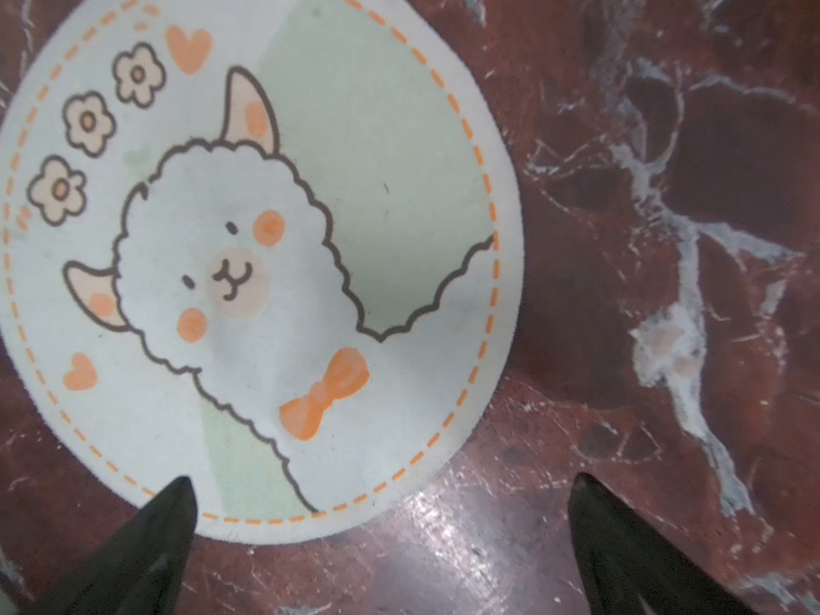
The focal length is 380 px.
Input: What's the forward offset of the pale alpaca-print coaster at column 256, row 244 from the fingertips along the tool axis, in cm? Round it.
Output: I'd say 5 cm.
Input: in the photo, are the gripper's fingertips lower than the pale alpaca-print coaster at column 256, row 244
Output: Yes.
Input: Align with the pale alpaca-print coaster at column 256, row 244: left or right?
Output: That's left.
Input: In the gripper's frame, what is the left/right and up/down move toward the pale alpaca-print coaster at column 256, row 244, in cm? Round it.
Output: It's 4 cm left and 4 cm up in the gripper's frame.
